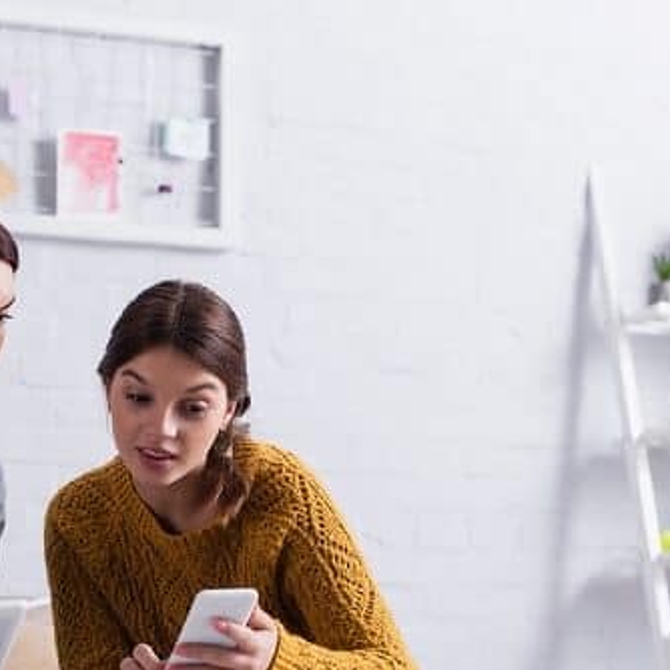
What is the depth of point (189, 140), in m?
3.21
